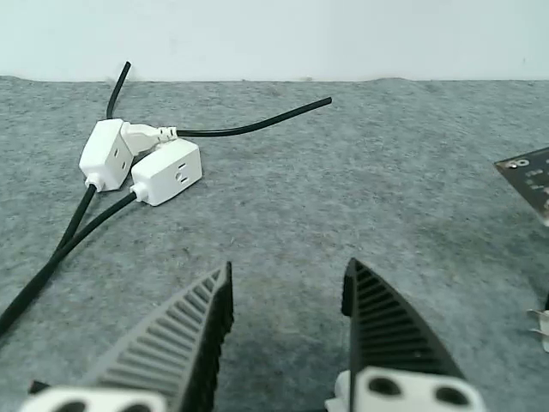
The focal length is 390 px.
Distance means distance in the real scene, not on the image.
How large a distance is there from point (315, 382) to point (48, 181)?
224mm

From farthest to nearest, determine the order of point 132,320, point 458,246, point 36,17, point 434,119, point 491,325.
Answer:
point 434,119 → point 36,17 → point 458,246 → point 491,325 → point 132,320

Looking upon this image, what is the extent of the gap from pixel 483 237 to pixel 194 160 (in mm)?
221

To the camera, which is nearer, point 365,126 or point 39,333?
point 39,333

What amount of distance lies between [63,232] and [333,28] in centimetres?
33.6

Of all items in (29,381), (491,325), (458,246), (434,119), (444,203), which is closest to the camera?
(29,381)

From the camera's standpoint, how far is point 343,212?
0.289 m

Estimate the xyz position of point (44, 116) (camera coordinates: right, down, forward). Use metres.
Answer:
(-0.196, -0.077, 0.334)

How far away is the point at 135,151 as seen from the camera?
0.287 metres

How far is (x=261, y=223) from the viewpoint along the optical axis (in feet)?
0.888

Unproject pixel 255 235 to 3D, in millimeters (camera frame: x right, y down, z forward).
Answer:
(-12, 20, 262)

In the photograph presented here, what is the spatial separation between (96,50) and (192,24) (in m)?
0.096

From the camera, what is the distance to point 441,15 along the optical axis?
1.444ft

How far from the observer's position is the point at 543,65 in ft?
1.734

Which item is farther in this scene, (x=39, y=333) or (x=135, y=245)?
(x=135, y=245)

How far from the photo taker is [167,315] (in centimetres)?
9.8

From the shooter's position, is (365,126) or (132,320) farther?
(365,126)

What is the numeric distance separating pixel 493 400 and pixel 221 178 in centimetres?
22.2

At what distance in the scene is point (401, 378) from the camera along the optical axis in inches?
2.94

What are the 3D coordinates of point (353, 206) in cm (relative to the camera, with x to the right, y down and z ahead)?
(6.2, 0.0, 29.6)

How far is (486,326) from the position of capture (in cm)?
22.9

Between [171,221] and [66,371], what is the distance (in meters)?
0.108

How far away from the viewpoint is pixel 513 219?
30.8 cm
